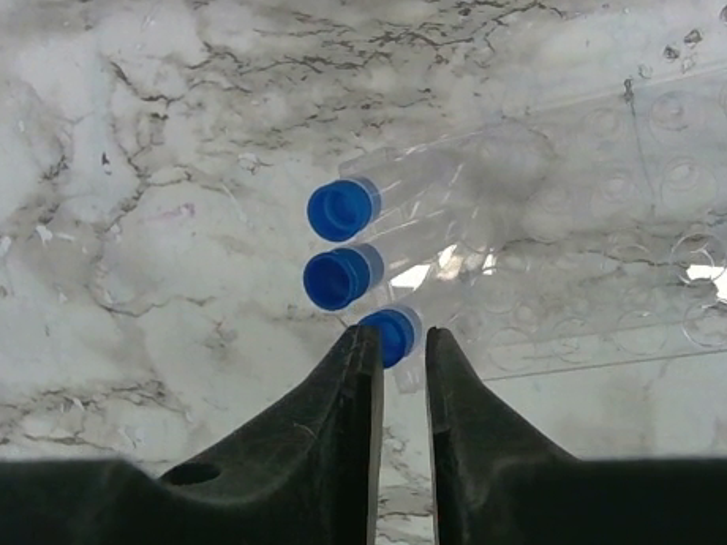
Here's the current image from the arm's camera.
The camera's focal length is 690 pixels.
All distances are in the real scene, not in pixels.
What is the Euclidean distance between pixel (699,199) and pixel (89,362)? 0.250 m
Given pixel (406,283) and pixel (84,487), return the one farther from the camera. pixel (406,283)
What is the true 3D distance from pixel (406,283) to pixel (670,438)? 0.106 m
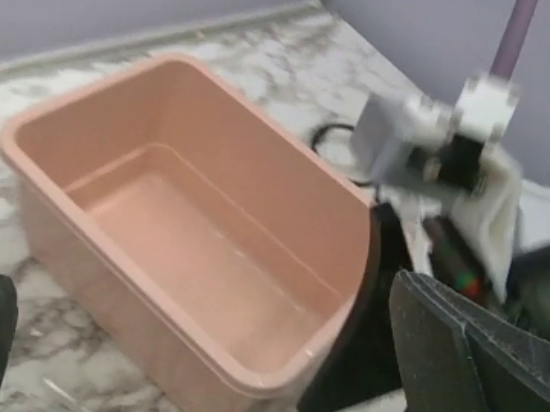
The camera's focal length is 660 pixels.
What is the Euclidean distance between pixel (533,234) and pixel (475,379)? 0.756 m
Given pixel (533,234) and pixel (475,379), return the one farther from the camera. pixel (533,234)
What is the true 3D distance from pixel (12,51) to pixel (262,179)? 0.355 m
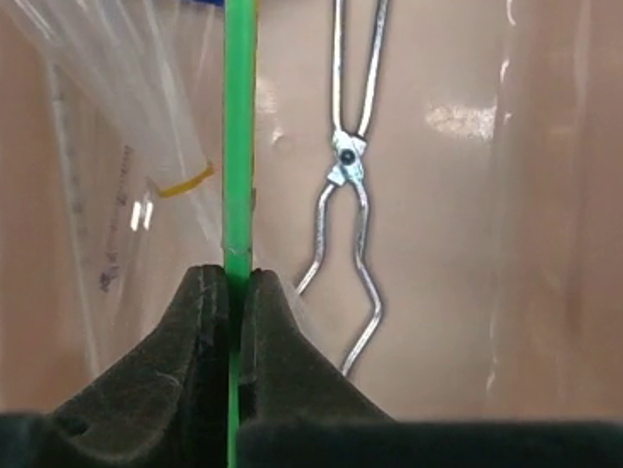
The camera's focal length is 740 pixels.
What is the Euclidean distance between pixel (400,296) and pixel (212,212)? 0.073 m
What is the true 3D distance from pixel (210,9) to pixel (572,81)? 0.122 m
